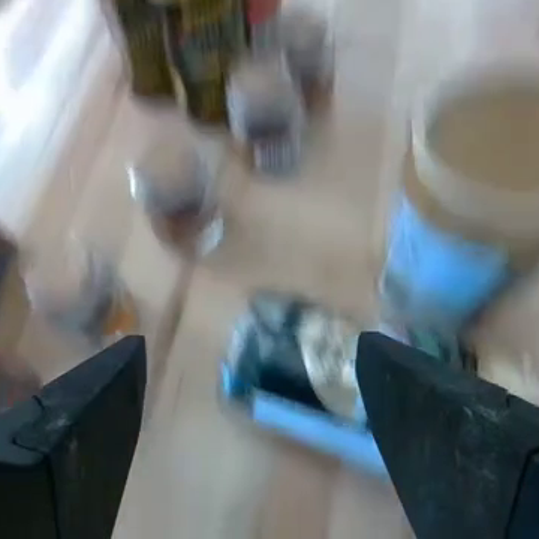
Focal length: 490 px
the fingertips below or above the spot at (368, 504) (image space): above
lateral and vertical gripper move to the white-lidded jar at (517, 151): right 8 centimeters / up 4 centimeters
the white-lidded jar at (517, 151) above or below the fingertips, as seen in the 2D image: above
